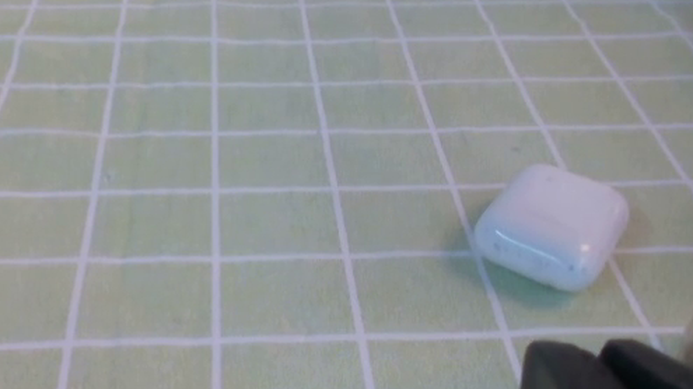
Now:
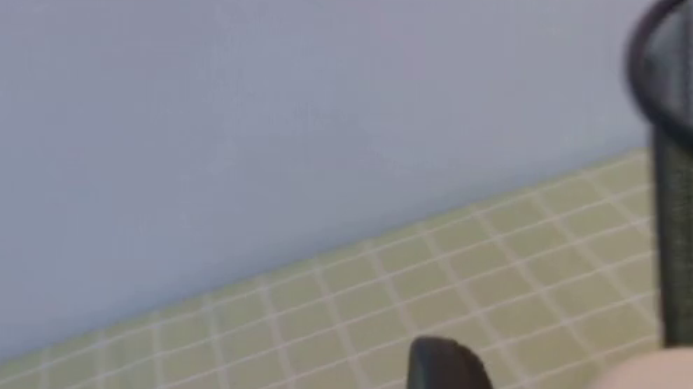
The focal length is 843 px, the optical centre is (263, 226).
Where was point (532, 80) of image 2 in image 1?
out of view
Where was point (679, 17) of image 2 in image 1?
out of view
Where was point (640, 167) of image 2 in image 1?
out of view
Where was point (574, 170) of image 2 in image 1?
out of view
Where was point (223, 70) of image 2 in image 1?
out of view
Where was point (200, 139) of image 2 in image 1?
out of view
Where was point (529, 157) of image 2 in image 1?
out of view
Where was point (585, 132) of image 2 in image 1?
out of view
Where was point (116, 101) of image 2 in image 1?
out of view
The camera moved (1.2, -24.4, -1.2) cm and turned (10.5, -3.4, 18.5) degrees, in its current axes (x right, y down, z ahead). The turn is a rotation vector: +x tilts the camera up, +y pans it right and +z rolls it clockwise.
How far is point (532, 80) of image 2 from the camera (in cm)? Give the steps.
In image 1: out of view, so can't triangulate
Depth by eye ≈ 68.4 cm
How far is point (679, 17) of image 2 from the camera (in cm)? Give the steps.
In image 1: out of view, so can't triangulate
Depth by eye ≈ 31.2 cm
